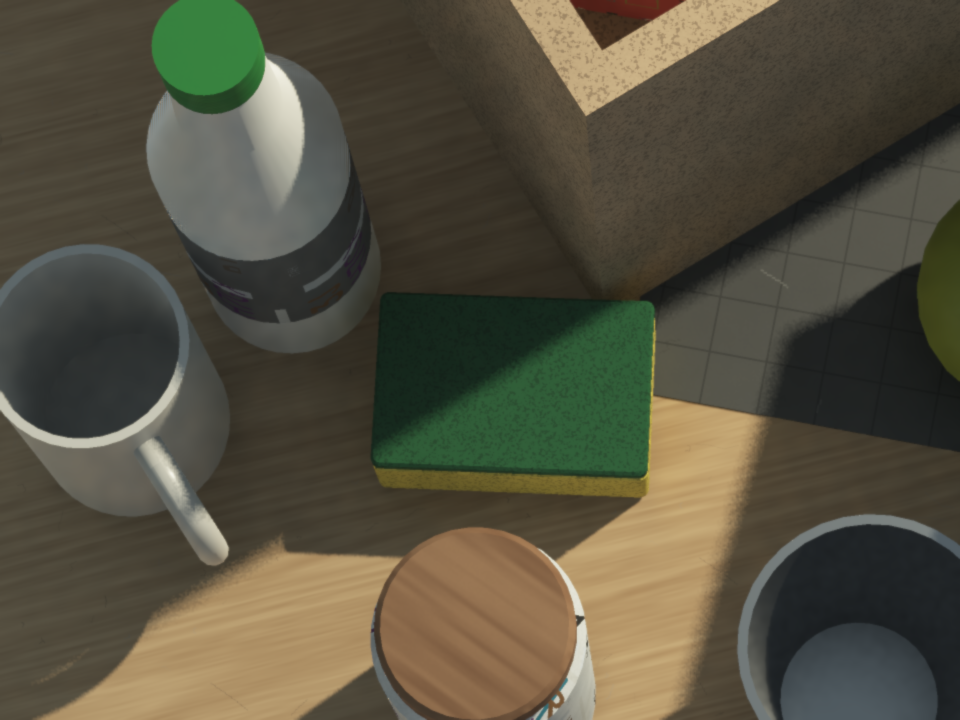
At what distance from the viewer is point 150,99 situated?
4.140ft

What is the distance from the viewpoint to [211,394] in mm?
1186

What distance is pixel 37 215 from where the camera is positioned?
1.254m

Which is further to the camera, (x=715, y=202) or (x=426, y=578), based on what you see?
(x=715, y=202)

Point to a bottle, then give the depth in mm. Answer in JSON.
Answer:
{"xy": [259, 182], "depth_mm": 1081}

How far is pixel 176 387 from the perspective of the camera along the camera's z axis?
3.706ft

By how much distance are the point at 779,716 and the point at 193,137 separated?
277 millimetres

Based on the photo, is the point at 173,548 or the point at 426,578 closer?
the point at 426,578

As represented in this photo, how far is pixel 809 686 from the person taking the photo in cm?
119.5

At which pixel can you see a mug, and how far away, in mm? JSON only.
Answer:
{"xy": [107, 376], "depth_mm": 1234}

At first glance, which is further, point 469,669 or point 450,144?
point 450,144

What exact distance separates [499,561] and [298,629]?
0.499 feet

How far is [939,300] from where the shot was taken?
1172mm

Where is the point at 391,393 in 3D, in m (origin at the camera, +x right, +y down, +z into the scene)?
(-0.029, 0.011, 1.193)

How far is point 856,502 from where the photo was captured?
1.213 meters

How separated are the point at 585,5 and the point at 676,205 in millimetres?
122

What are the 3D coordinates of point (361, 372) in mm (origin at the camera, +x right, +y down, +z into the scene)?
(-40, 4, 1234)

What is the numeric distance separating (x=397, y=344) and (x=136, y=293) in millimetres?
87

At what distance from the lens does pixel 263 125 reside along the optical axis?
105.9 cm
